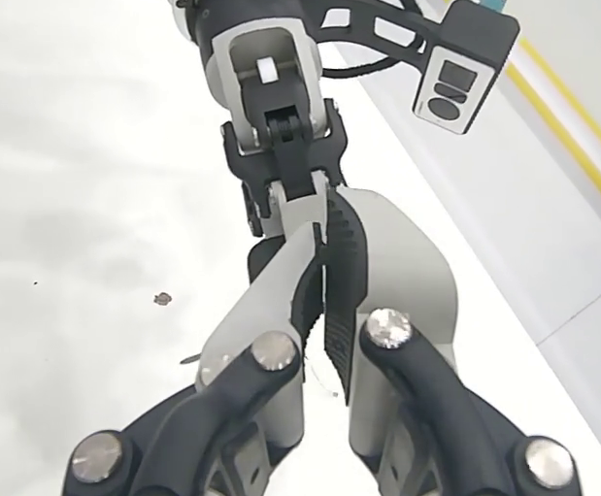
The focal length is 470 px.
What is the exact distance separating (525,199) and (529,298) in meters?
0.34

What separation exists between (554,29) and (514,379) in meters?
1.32

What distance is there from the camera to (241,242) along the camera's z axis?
45.9 centimetres

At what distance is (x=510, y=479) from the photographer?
0.213ft

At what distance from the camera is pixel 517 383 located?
0.48 meters

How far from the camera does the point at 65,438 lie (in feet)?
1.14

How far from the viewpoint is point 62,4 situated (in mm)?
508

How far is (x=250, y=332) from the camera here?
0.310 ft

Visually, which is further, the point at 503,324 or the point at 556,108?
the point at 556,108

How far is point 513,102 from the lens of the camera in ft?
5.15

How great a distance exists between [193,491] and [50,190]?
413 mm

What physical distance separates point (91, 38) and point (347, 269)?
52.0 cm

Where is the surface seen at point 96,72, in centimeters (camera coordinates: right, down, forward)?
(-21.6, -18.2, 48.6)

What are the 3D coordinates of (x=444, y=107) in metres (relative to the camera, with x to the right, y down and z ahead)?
(0.077, -0.075, 0.245)

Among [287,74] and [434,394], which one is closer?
[434,394]

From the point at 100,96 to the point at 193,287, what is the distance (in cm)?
22.4

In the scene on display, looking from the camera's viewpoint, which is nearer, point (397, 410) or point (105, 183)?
point (397, 410)

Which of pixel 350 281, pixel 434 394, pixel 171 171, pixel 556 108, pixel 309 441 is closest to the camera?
pixel 434 394

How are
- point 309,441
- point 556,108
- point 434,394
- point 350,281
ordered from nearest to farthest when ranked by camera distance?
point 434,394
point 350,281
point 309,441
point 556,108

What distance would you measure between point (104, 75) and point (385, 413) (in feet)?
1.66

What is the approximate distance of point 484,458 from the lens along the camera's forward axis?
0.07 meters

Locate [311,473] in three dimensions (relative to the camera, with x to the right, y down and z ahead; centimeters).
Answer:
(0.8, 17.5, 38.8)

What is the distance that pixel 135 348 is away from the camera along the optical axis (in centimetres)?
38.8
